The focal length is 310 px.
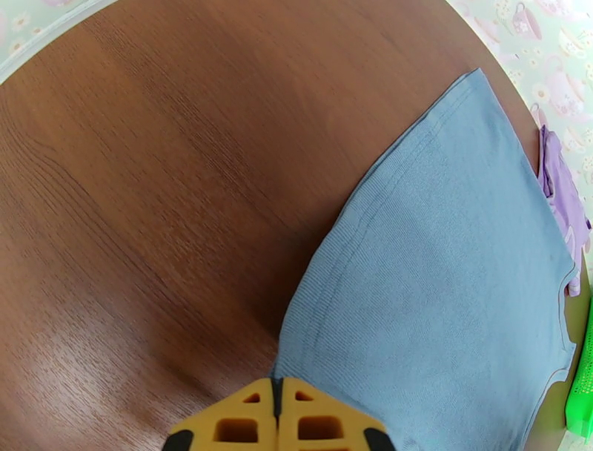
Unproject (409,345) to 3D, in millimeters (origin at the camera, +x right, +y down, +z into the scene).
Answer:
(81, 71, 177)

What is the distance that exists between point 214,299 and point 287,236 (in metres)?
0.048

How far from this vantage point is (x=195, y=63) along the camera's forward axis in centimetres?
15.5

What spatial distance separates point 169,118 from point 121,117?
26mm

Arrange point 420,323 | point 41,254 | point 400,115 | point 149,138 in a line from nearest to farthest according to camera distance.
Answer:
1. point 41,254
2. point 149,138
3. point 420,323
4. point 400,115

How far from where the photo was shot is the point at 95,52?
0.435ft

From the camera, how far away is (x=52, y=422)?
3.82 inches

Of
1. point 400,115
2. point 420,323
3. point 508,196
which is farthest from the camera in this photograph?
point 508,196

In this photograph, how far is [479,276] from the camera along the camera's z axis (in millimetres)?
217

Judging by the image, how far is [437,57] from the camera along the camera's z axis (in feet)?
0.825

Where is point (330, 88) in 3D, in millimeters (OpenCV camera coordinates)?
(31, -95, 186)

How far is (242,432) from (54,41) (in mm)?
225

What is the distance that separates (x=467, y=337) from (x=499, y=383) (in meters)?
0.095

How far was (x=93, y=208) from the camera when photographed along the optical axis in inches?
4.94

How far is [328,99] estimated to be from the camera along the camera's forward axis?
0.603 ft

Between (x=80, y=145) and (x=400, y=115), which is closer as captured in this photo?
(x=80, y=145)

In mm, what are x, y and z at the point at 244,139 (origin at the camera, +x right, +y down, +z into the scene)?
(-20, -50, 158)

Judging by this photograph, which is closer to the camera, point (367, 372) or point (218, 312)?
point (218, 312)

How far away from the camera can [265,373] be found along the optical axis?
0.143 meters

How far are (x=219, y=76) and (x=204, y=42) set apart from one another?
0.030 m

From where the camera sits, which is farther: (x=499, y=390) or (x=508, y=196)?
(x=508, y=196)

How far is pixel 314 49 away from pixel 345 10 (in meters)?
0.076

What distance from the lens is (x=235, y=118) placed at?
15.9 cm
